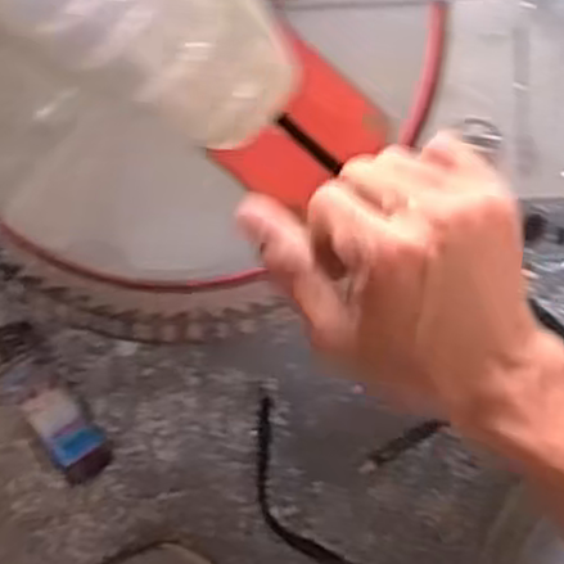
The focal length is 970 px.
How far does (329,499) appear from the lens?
0.596 m

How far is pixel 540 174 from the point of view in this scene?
48.8cm

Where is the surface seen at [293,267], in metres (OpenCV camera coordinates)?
(0.005, -0.006, 0.397)

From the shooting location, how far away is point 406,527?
0.593 meters

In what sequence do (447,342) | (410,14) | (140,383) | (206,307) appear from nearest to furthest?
(447,342) < (410,14) < (206,307) < (140,383)

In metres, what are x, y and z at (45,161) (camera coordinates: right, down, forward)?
(-0.124, -0.063, 0.515)

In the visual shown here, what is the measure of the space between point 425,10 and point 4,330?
11.78 inches

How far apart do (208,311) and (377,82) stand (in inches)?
6.00

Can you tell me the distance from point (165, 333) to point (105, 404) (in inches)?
3.30

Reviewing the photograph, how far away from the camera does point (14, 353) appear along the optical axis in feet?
1.875

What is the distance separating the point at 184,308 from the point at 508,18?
22.5 cm

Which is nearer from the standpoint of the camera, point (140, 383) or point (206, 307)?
point (206, 307)

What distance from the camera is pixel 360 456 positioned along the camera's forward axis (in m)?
0.588

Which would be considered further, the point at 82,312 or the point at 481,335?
the point at 82,312

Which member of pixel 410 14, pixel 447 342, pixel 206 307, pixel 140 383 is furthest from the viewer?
pixel 140 383

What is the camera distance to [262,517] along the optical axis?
1.961 ft

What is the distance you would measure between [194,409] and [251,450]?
43mm

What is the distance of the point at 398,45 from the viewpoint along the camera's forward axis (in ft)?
1.582

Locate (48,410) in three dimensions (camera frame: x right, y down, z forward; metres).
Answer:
(-0.138, 0.076, 0.582)

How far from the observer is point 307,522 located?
0.598m

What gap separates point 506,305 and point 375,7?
17.4 cm

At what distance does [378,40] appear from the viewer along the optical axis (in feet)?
1.579

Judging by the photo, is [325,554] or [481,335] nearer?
[481,335]
